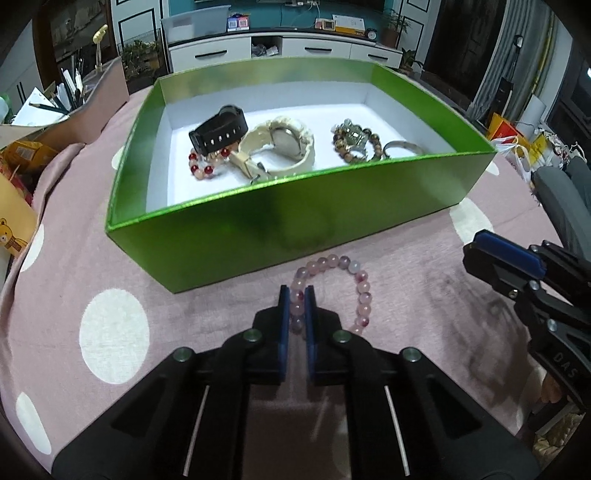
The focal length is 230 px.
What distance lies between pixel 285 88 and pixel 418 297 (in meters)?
0.260

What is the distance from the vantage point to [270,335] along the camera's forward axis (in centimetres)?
8.2

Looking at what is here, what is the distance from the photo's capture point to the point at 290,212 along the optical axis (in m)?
0.101

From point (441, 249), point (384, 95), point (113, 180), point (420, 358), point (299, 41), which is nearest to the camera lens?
point (420, 358)

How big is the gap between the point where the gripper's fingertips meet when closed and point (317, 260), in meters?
0.029

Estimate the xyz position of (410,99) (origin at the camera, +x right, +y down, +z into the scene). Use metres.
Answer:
(0.136, -0.159, 0.208)

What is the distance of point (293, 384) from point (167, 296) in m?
0.095

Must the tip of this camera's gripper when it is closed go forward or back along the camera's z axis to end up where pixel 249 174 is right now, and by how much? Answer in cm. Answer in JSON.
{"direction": "forward", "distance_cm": 4.8}

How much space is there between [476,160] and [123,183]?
23.2cm

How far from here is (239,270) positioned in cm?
13.1

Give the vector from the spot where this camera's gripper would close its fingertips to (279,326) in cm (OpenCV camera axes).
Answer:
(-0.6, 0.3, -4.3)

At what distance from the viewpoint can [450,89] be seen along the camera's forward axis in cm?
172.5

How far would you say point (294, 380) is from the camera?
0.350 feet

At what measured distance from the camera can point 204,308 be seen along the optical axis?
0.411 feet

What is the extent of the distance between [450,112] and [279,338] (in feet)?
0.805

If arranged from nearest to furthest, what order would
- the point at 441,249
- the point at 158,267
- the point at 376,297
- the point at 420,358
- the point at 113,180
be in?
the point at 420,358 < the point at 158,267 < the point at 376,297 < the point at 441,249 < the point at 113,180

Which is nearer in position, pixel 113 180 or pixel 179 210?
pixel 179 210

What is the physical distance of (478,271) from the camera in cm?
10.0

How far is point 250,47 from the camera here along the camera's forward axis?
4.033 feet

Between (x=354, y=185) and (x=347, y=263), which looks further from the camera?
(x=347, y=263)

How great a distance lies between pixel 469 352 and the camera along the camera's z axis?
0.113 m

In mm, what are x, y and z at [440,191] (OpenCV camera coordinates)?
(111, -33, 145)

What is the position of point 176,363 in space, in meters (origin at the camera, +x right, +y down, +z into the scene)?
(-0.041, 0.044, 0.060)

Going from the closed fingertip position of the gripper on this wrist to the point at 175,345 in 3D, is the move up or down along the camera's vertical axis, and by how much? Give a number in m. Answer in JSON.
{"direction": "down", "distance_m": 0.032}

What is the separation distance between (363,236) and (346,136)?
0.120 m

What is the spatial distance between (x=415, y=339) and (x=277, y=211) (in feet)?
0.389

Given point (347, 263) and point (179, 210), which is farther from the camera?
point (347, 263)
